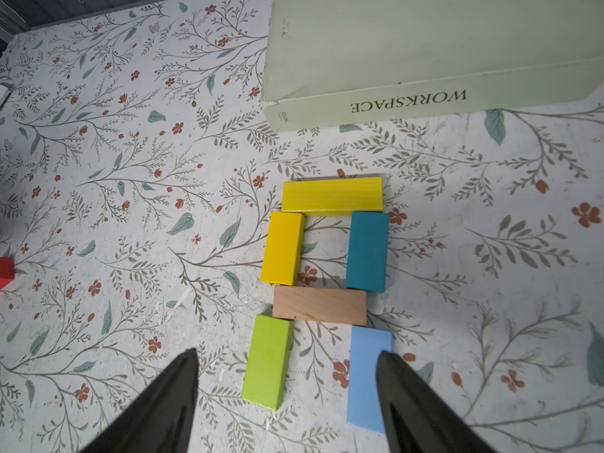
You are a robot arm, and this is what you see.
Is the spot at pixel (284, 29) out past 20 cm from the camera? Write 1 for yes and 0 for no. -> 1
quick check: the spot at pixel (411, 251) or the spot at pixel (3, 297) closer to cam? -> the spot at pixel (411, 251)
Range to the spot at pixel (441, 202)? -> approx. 22.1 cm
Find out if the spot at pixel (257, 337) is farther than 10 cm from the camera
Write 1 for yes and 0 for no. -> 1
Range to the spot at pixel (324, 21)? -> approx. 25.3 cm
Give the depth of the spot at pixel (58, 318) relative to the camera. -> approx. 27.6 cm
